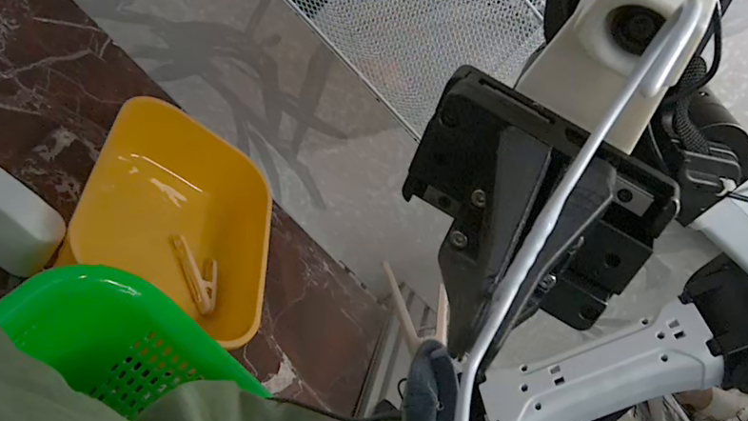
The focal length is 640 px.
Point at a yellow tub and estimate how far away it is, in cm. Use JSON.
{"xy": [167, 184], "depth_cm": 65.2}
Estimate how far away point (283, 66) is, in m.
0.80
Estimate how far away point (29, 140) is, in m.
0.56
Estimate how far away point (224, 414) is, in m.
0.29
